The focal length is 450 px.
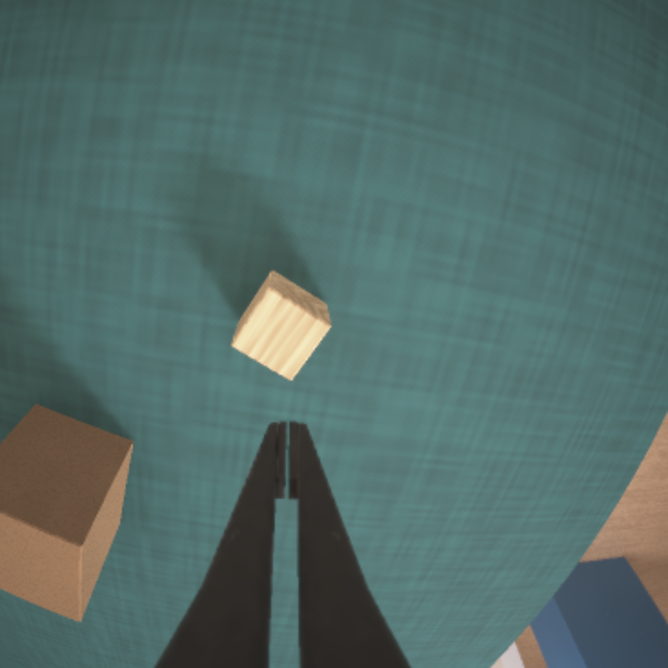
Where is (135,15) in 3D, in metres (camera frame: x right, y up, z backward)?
(-0.079, 0.131, -0.139)

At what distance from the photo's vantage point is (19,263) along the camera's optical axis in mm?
172

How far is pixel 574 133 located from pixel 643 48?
0.229ft

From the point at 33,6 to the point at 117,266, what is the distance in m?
0.131

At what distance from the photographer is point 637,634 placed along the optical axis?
114.3 centimetres

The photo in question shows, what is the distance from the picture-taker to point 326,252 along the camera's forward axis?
184 mm

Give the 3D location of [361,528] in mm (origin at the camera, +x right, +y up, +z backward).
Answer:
(17, -112, -245)

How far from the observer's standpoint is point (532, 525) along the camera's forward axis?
259mm

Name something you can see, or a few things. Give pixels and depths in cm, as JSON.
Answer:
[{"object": "cube", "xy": [283, 326], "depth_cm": 16.6}, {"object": "box", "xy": [48, 510], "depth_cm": 14.8}]

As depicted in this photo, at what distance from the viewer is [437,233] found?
0.185 meters

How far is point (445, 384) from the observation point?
8.37 inches

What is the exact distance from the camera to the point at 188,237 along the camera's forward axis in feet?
0.581

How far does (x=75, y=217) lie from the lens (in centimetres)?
16.8

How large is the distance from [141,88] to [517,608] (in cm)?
42.2
